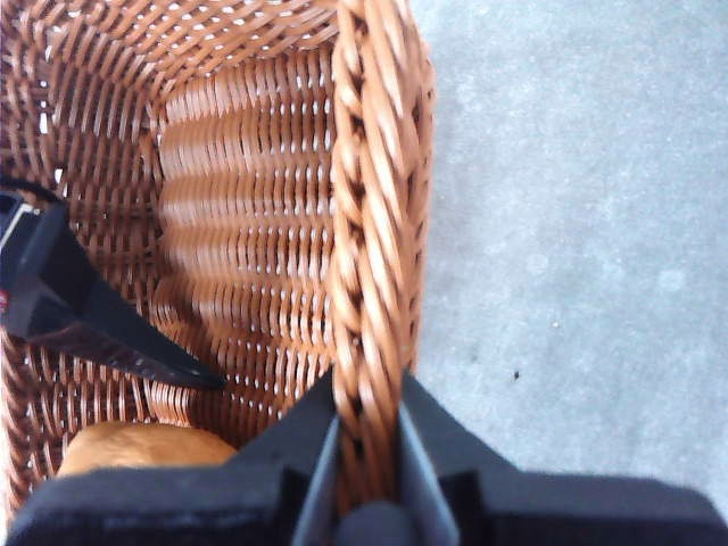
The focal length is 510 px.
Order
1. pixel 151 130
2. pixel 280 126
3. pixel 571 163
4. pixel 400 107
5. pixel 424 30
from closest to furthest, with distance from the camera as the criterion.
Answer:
pixel 400 107 < pixel 280 126 < pixel 151 130 < pixel 571 163 < pixel 424 30

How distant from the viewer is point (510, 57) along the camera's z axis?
12.43 inches

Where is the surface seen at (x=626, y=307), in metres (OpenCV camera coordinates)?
(0.122, 0.017, 0.248)

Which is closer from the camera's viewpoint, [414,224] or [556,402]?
[414,224]

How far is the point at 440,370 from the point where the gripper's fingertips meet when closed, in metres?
0.165

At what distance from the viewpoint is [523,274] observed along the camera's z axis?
279 mm

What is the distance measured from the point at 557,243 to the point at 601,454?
0.105 metres

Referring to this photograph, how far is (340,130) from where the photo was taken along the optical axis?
9.9 cm

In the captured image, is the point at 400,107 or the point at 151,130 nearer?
the point at 400,107

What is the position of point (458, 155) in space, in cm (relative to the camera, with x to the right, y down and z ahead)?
(5.3, -7.2, 31.8)

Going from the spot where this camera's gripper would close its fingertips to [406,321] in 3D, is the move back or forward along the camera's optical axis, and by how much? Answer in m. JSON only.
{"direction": "back", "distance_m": 0.031}

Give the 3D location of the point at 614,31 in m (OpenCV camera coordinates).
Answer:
(0.133, -0.133, 0.284)

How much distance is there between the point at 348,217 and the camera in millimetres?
98

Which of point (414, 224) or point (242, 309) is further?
point (242, 309)

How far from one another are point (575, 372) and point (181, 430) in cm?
18.2

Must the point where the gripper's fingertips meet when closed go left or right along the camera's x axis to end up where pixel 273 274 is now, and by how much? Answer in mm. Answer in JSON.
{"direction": "left", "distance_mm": 36}

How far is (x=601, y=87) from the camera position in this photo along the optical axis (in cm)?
28.1

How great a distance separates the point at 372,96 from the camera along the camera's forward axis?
0.314ft

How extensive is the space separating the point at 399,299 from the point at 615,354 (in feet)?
0.614

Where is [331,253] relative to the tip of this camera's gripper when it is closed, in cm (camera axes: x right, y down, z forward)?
(-1.4, -3.2, 3.7)

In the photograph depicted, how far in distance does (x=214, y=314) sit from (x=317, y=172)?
0.072m

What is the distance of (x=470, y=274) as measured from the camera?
29.5 centimetres

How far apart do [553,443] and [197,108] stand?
0.746ft

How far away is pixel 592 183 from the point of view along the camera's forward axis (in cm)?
27.1

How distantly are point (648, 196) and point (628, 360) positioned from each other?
8.2cm

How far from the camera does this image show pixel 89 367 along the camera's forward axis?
216 mm

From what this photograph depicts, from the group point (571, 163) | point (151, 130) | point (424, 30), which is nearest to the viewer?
point (151, 130)
